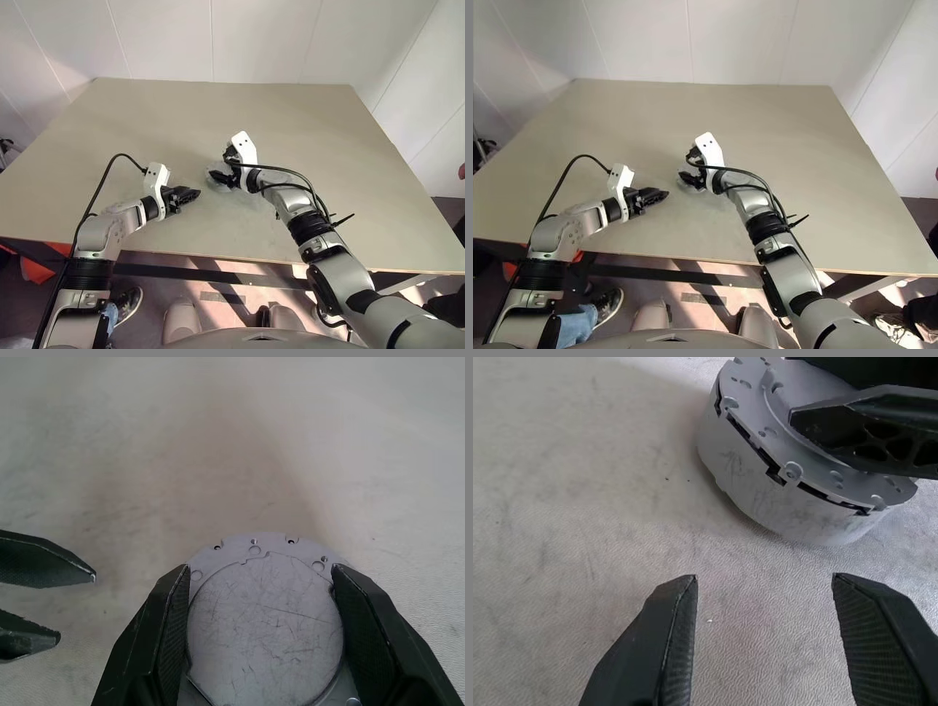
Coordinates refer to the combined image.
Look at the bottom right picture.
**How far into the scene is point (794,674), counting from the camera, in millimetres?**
118 mm

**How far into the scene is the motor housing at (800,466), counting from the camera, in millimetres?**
125 mm

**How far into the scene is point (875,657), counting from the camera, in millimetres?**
73 mm

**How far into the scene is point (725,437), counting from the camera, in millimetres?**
138 mm

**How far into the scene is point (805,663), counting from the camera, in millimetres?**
122 mm

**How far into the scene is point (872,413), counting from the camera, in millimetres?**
110 mm

